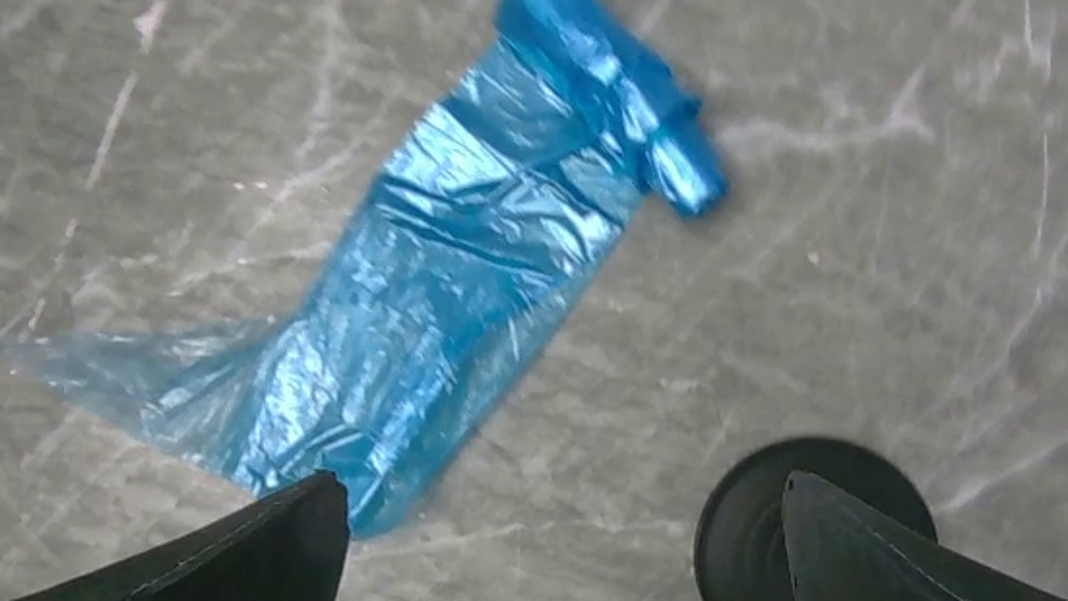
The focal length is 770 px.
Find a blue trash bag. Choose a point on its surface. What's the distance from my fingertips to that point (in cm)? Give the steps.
Where the fingertips would meet: pixel (562, 488), depth ~ 14.9 cm
Blue trash bag: pixel (487, 223), depth ~ 35.6 cm
Ahead = object depth - fingertip depth = 35.6 - 14.9 = 20.7 cm
Right of the fingertips ~ -4.3 cm
Down from the fingertips ~ -9.7 cm
Distance = sqrt(ahead**2 + right**2 + down**2) = sqrt(20.7**2 + (-4.3)**2 + (-9.7)**2) = 23.3 cm
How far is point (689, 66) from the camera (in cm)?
35.4
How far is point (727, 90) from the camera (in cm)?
35.4
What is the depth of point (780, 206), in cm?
35.4
